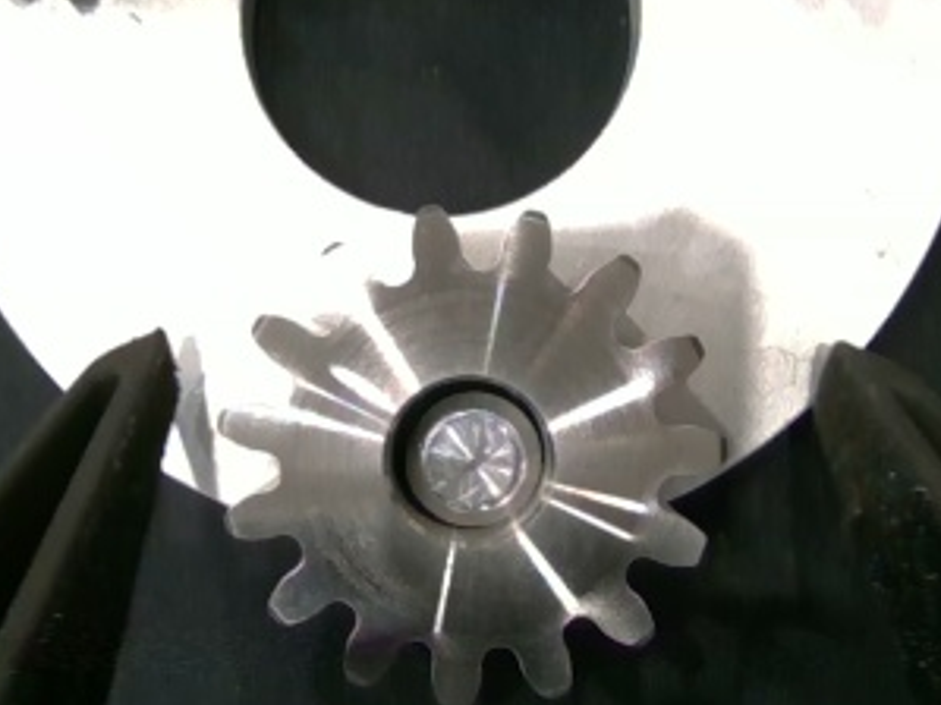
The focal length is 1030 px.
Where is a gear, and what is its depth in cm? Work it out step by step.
Location: (479, 451)
Opposite edges: (272, 601), (662, 340)
Apparent size = √((662 - 272)² + (601 - 340)²) = 469 px
Actual size ≈ 5.0 cm
Depth = focal length × actual size / apparent size = 1030 × 5.0 / 469 = 11.0 cm
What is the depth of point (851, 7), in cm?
13.2
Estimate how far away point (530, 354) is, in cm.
10.6
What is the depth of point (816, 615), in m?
0.142
